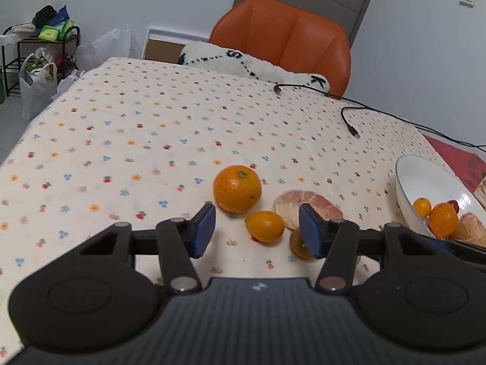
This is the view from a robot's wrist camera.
Which of these is longer in real life, the small orange fruit seen at (265, 225) or the round orange seen at (237, 186)?
Answer:
the round orange
To get to the white ceramic plate seen at (419, 178), must the small orange fruit seen at (265, 225) move right or left in the picture?
Answer:
right
The white ceramic plate seen at (419, 178) doesn't move, so does the round orange seen at (237, 186) have to travel farther from the camera or closer to the camera to get to it?
Answer:
farther
What horizontal direction, left or right, takes the white ceramic plate seen at (419, 178) to the round orange seen at (237, 186) in this picture?
Answer:
left
Is the white ceramic plate seen at (419, 178) a place that the small orange fruit seen at (265, 225) reaches by moving closer to the camera or farther from the camera?
Answer:
farther
